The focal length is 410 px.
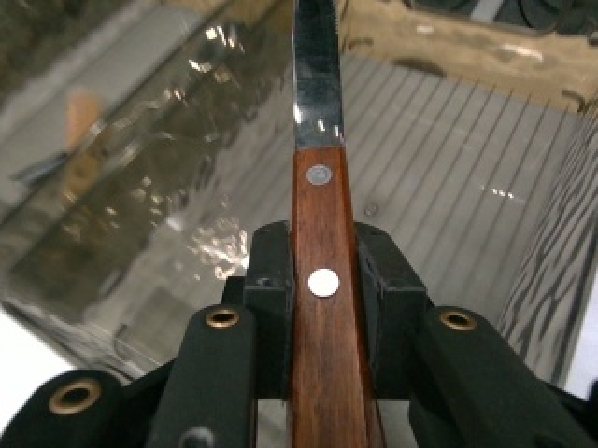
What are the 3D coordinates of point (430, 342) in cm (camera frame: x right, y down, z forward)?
(2.1, 1.9, 6.6)

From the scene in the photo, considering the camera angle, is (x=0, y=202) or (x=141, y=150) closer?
(x=141, y=150)

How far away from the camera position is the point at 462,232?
20.7 centimetres

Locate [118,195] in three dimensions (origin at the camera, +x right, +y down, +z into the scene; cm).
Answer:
(-8.4, -1.3, 18.4)

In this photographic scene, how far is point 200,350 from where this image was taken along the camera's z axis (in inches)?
2.41

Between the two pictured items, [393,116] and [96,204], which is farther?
[393,116]

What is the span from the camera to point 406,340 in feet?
0.241

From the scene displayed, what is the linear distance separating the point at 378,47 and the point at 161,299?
0.212m

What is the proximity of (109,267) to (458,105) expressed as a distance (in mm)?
219

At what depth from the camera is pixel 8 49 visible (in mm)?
265

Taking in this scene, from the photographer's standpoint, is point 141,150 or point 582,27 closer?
point 141,150

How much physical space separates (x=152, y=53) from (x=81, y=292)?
198 millimetres

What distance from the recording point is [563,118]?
239 millimetres

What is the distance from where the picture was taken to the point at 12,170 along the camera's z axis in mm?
254

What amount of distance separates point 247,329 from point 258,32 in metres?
0.191

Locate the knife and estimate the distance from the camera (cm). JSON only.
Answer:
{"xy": [327, 280], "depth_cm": 8.2}

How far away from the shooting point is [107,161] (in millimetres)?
169

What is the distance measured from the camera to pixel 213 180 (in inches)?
9.16
